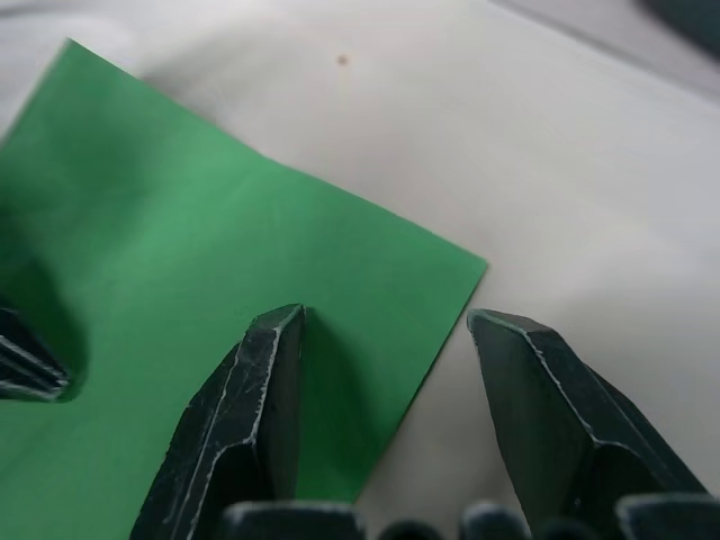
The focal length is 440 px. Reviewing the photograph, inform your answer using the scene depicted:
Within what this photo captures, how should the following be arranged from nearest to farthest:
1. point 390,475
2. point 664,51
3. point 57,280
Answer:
1. point 390,475
2. point 57,280
3. point 664,51

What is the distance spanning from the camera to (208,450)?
5.8cm

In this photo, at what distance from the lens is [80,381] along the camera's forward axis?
4.12 inches

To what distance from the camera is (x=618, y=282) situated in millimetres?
111

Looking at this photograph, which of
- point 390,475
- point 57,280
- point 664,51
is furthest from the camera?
point 664,51

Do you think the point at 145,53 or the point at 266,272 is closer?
the point at 266,272

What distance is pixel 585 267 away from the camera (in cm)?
11.3

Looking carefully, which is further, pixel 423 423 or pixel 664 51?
pixel 664 51

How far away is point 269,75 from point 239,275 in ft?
0.265

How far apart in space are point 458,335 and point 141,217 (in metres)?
0.093

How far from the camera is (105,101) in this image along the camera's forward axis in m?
0.142

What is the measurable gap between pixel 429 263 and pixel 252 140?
0.069 meters

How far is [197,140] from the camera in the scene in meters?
0.137

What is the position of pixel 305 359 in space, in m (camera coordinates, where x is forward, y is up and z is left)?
(0.100, -0.021, 0.012)

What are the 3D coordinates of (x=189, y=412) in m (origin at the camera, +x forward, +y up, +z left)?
(0.064, -0.021, 0.025)

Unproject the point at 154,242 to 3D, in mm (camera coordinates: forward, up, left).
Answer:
(120, 7, 56)

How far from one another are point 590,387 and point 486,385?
0.029 meters

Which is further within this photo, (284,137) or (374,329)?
(284,137)

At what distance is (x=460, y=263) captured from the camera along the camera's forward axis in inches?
4.43

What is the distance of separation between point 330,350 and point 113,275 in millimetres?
63

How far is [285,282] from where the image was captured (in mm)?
110

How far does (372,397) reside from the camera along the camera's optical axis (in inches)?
3.89

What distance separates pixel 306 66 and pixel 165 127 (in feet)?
0.174
